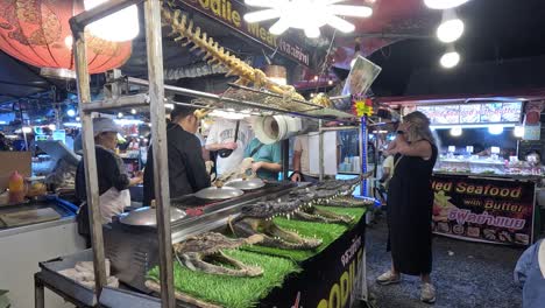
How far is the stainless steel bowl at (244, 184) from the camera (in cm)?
277.9
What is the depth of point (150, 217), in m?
1.581
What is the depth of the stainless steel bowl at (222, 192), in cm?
228.9
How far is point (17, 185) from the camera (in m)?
3.021
